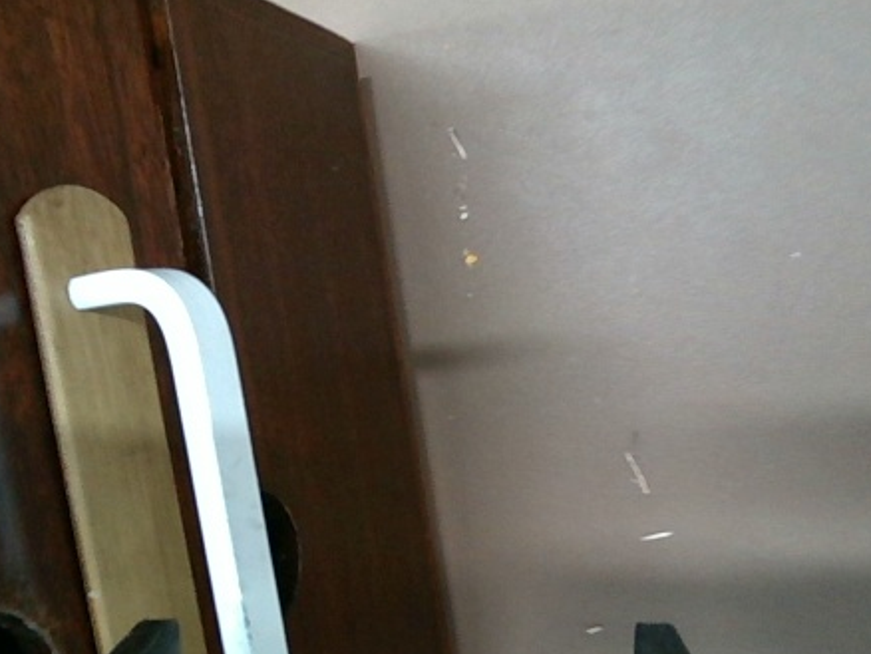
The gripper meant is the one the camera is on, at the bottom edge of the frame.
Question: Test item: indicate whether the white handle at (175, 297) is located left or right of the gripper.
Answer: left

